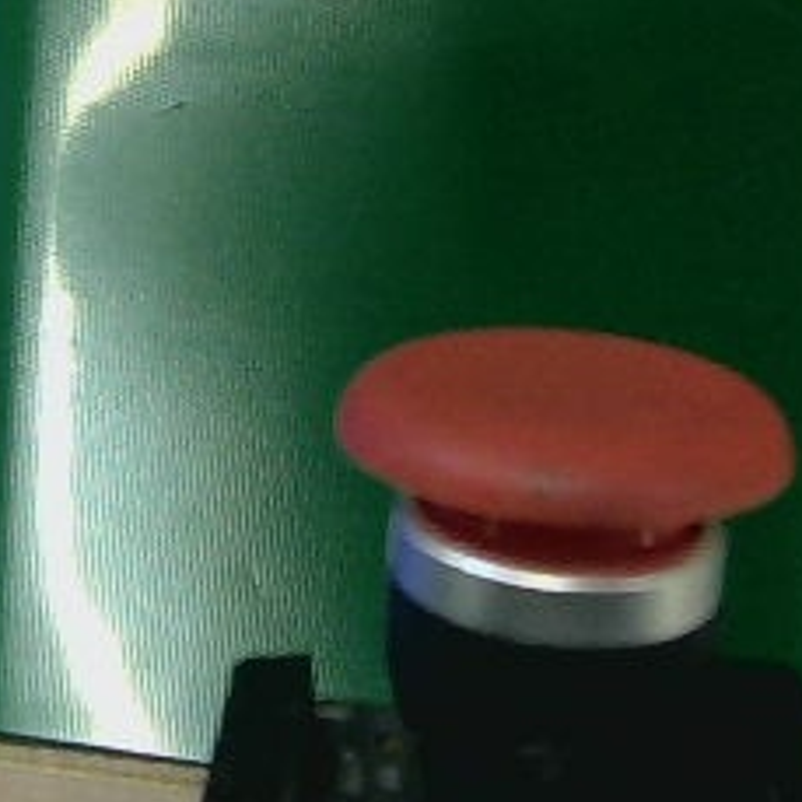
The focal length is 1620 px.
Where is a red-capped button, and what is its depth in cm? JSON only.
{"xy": [569, 429], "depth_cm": 14.2}
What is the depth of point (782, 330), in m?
0.272
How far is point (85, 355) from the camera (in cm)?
27.7
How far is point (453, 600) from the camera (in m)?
0.135
